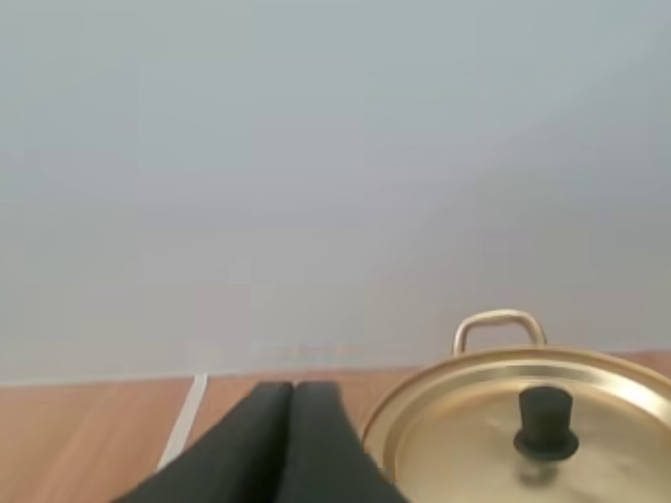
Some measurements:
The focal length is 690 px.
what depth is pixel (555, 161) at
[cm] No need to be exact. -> 46cm
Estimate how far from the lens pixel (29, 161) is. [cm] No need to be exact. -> 48cm
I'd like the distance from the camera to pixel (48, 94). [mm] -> 462mm
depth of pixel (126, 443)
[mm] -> 467mm
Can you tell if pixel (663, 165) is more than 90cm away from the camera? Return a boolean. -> False
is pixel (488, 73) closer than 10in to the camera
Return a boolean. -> False
